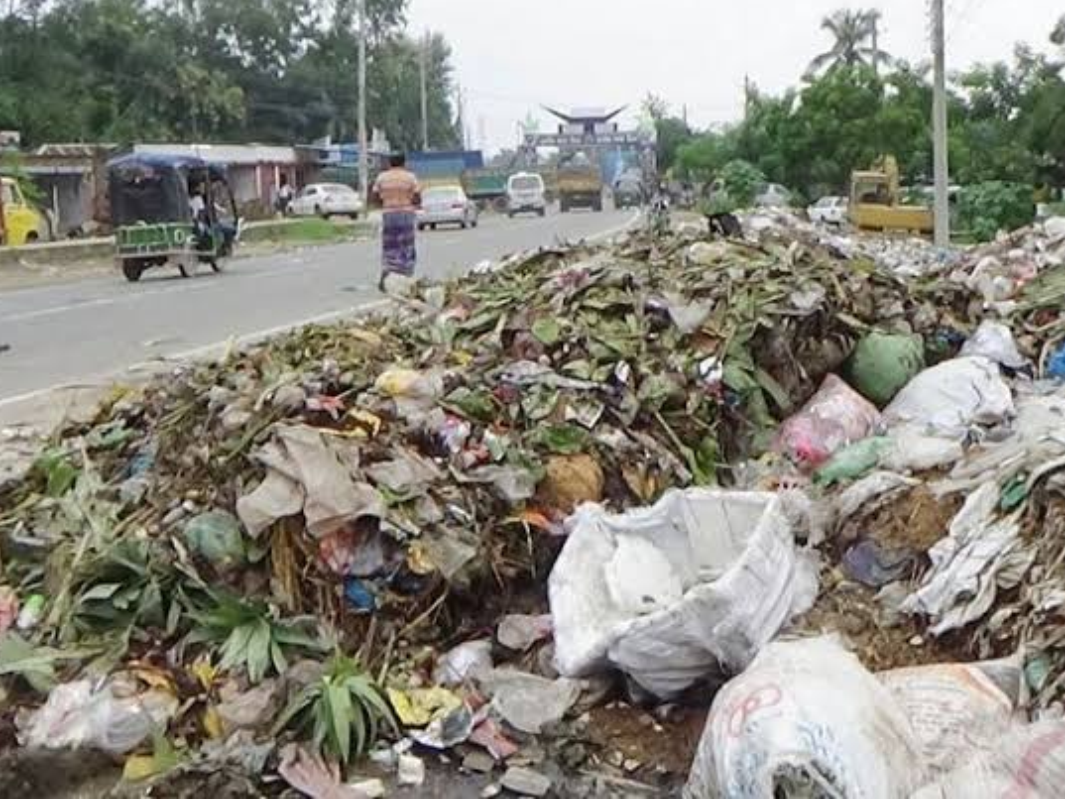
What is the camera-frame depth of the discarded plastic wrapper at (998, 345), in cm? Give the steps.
Edges: (964, 342), (1028, 361)
Real size across the line of sight ≈ 36.3 cm
Size in the image = √((1028 − 964)² + (361 − 342)²) = 67 px
Focal length ≈ 1360 px
Depth = focal length × real size ÷ size in the image = 1360 × 36.3 ÷ 67 = 736.8 cm
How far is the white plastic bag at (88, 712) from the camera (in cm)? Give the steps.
Edges: (30, 715), (154, 727)
Real size across the line of sight ≈ 32.3 cm
Size in the image = √((154 − 30)² + (727 − 715)²) = 125 px
Depth = focal length × real size ÷ size in the image = 1360 × 32.3 ÷ 125 = 351.4 cm
